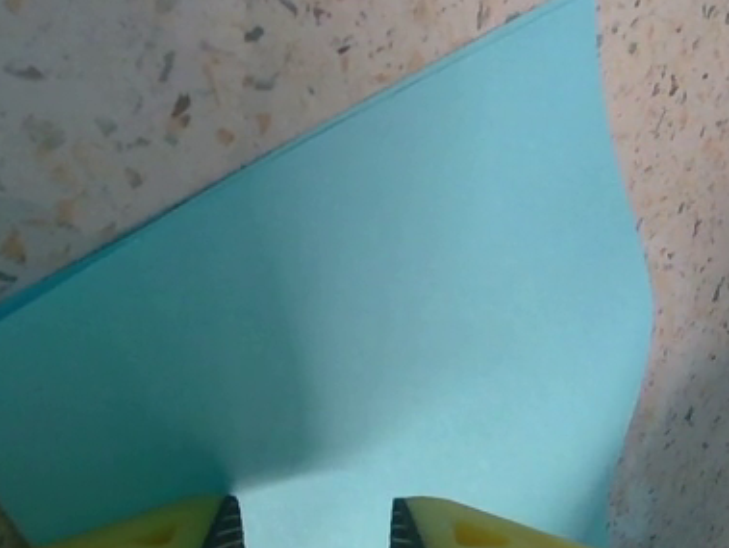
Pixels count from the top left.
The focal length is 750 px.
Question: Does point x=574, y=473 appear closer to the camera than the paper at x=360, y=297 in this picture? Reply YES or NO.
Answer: NO

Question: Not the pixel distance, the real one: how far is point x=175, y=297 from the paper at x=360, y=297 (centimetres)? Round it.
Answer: 3 cm

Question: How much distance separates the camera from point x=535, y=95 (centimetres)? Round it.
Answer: 11 cm

